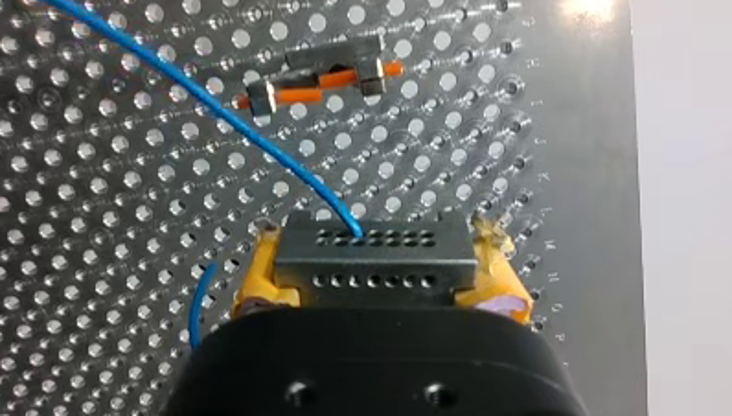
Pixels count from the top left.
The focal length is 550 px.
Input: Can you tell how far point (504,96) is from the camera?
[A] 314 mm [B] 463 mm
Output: [A] 314 mm
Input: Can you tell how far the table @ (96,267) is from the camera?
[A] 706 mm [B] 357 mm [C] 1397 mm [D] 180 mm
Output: [B] 357 mm
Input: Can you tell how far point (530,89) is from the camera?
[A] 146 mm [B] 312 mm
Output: [B] 312 mm
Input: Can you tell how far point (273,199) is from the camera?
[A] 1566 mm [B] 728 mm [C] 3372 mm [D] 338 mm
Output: [D] 338 mm
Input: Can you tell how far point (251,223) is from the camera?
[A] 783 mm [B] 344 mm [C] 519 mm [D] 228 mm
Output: [B] 344 mm
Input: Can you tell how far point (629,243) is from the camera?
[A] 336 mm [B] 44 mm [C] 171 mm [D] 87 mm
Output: [A] 336 mm
